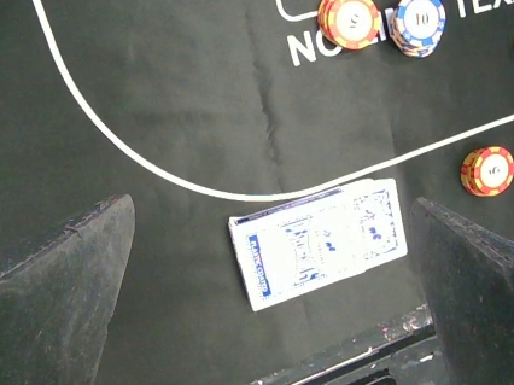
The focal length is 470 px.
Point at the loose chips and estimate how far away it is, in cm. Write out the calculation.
Pixel: (488, 170)
Edge pixels: (488, 146), (488, 196)
Apparent size = 196 - 146 = 50 px
Actual size: about 4.1 cm
Depth = focal length * actual size / apparent size = 470 * 4.1 / 50 = 38.5 cm
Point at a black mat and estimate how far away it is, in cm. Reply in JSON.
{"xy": [141, 99], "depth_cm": 31.8}
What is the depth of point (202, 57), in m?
0.325
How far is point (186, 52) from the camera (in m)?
0.322
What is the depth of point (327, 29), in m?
0.339
